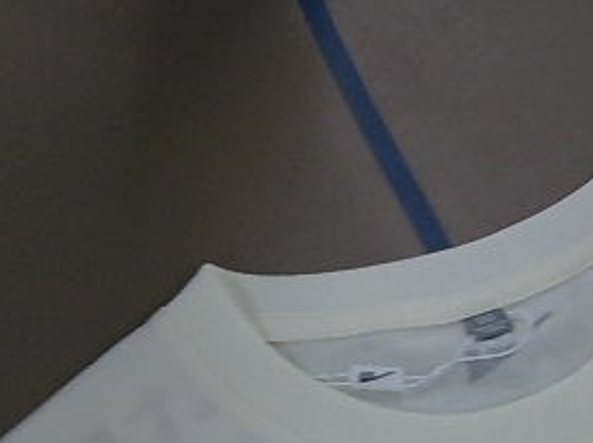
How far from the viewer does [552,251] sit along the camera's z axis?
0.358 metres

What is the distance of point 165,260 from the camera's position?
361mm

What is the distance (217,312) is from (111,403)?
45 millimetres

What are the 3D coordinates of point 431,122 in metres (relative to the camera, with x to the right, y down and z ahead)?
(0.052, -0.039, 0.390)

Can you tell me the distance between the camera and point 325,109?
1.292 feet

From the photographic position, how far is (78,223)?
1.212ft

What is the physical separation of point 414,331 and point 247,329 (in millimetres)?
56

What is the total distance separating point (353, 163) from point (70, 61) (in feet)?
0.382

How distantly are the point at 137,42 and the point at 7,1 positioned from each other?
54 millimetres

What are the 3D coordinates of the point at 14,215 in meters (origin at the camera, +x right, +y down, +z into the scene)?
(-0.098, -0.002, 0.372)

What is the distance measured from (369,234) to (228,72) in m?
0.089

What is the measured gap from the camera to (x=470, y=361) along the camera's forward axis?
13.25 inches

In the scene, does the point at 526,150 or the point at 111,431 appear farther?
the point at 526,150

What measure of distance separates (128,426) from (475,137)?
0.546 ft

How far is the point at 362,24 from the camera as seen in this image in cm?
41.5

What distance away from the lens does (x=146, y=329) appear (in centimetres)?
34.5

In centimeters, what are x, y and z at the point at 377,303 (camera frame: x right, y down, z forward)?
(2.8, 2.9, 34.9)

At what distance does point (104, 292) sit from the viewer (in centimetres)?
35.5

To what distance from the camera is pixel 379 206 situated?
371 millimetres

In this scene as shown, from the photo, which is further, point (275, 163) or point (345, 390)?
point (275, 163)
